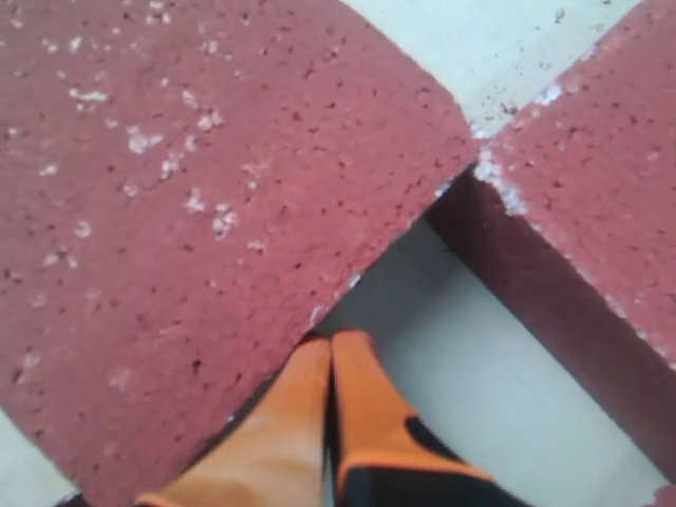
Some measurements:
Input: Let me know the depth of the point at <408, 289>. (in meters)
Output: Around 0.157 m.
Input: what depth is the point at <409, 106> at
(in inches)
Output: It's about 4.7 in away.
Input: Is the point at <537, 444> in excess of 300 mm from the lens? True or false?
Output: false
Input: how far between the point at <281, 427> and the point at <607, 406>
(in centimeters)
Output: Roughly 11.5 cm.
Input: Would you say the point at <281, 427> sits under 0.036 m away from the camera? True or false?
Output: false
